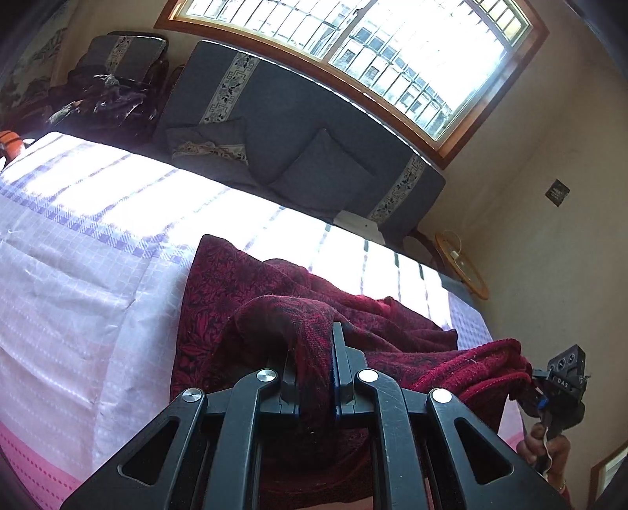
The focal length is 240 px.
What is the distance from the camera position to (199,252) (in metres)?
0.222

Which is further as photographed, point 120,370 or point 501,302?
point 501,302

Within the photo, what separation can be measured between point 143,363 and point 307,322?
0.510 ft

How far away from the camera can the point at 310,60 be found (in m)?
0.922

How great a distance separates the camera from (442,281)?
65.3 cm

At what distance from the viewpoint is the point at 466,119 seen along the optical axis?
3.879 ft

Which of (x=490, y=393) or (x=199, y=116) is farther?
(x=199, y=116)

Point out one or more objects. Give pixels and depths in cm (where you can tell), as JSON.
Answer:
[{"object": "grey sofa", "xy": [298, 129], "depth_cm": 98.3}, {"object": "window", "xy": [373, 51]}, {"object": "cushion", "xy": [325, 176], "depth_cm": 105.6}, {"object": "dark red garment", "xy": [243, 314]}, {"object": "bed", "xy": [78, 282]}]

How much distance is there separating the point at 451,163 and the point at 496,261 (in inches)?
32.70

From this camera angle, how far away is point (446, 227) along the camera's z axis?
170.8cm

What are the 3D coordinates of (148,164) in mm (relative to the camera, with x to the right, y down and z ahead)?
(-276, -167, 306)

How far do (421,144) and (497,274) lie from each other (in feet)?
3.635

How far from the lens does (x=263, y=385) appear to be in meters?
0.076

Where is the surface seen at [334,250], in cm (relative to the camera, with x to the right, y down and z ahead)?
(3.4, -2.8, 43.5)

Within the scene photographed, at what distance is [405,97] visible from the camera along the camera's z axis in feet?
4.031

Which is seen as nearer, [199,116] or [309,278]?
[309,278]

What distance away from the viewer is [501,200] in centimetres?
150.5

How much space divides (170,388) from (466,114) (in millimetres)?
1925
